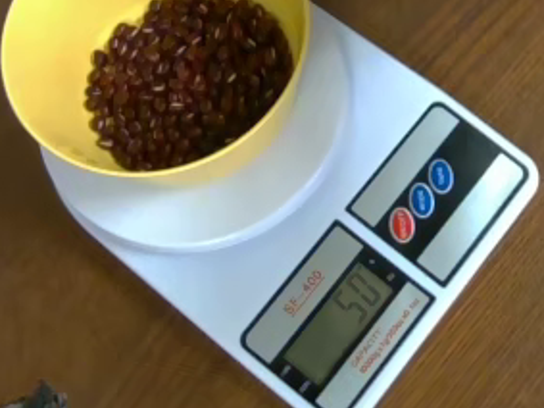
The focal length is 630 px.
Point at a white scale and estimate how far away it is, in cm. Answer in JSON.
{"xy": [314, 255], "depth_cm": 27.4}
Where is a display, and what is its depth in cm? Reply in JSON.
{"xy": [345, 318], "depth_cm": 27.0}
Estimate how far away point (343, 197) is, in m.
0.280
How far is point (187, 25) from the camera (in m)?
0.277
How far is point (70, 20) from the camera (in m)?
0.264
